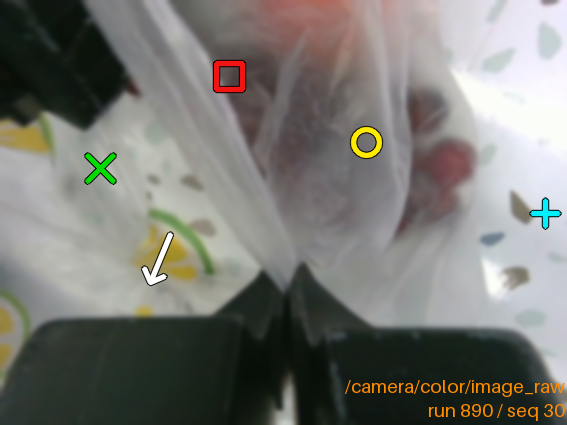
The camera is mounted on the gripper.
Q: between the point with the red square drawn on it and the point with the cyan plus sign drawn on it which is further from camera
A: the point with the red square drawn on it
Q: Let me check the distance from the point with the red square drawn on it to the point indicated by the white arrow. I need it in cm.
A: approx. 16.0 centimetres
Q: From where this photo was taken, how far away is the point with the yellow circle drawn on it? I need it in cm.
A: approx. 19.0 centimetres
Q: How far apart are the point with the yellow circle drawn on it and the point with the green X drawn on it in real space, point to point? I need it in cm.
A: approx. 18.6 centimetres
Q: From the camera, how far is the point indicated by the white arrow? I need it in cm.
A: approx. 26.0 centimetres
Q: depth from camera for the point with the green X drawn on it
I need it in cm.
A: approx. 24.7 centimetres
